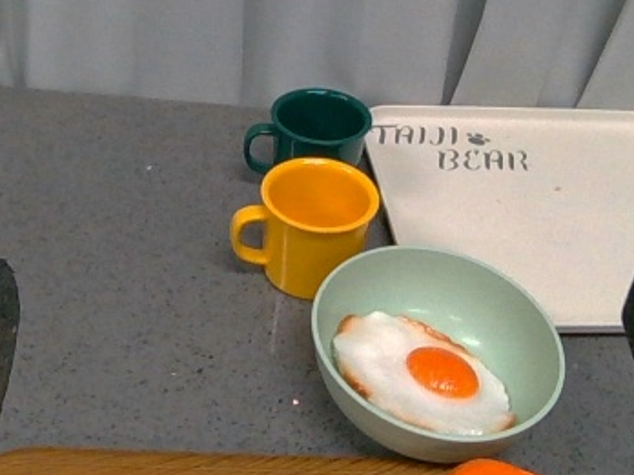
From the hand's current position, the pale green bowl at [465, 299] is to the right.
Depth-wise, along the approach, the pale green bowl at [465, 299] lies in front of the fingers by 26 centimeters.
